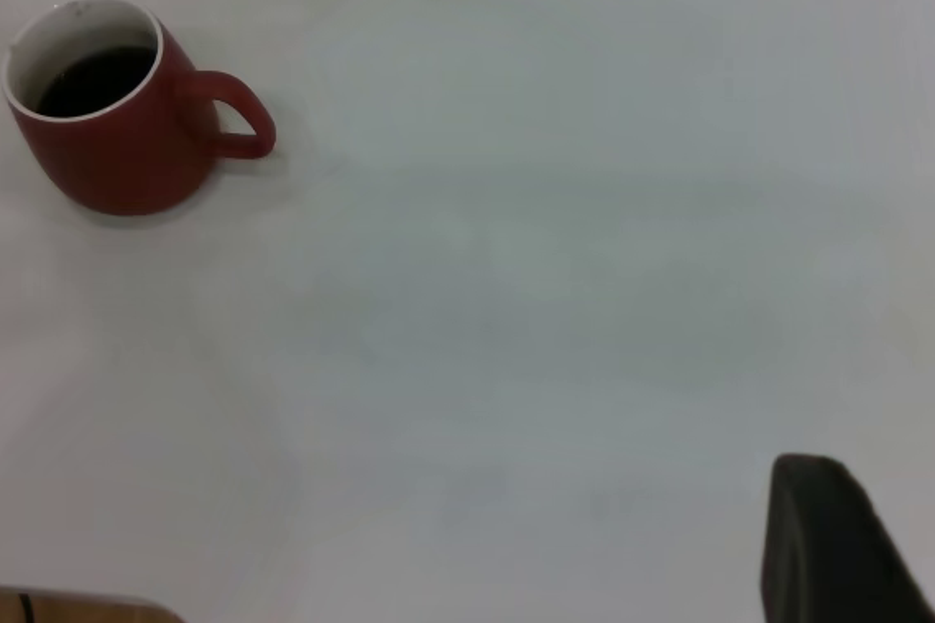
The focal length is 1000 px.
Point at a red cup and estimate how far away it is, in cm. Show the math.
Location: (137, 155)
Edge pixels: (78, 1), (186, 198)
Apparent size = √((186 − 78)² + (198 − 1)²) = 225 px
Actual size ≈ 11.8 cm
Depth = focal length × actual size / apparent size = 1000 × 11.8 / 225 = 52.4 cm
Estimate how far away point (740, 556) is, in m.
0.477
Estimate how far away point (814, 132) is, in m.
0.602
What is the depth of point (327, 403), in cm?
51.5
